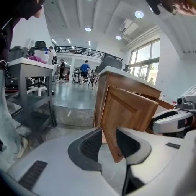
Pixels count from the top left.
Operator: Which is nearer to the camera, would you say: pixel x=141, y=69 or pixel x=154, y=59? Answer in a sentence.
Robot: Of pixel x=141, y=69 and pixel x=154, y=59, the shallower in depth is pixel x=154, y=59.
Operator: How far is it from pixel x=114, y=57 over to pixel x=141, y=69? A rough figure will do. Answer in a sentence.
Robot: The segment joining pixel x=114, y=57 and pixel x=141, y=69 has a length of 11 feet.
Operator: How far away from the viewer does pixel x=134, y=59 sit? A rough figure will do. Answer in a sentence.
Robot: Pixel x=134, y=59 has a depth from the camera of 13 feet.
